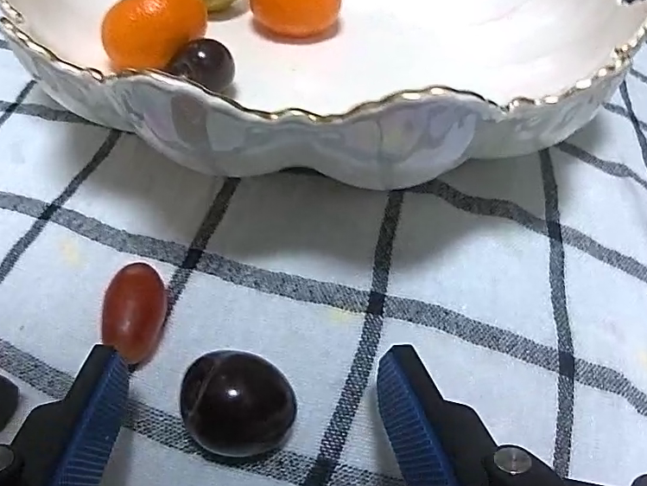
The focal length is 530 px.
Operator: What's the depth to the scalloped bowl @ [332, 142]?
Robot: 12.7cm
Operator: Camera-to-dark plum @ [238, 414] range?
Robot: 11.1cm
Operator: Would you mind estimating how wide the dark plum @ [238, 414] is?
Robot: 2.8cm
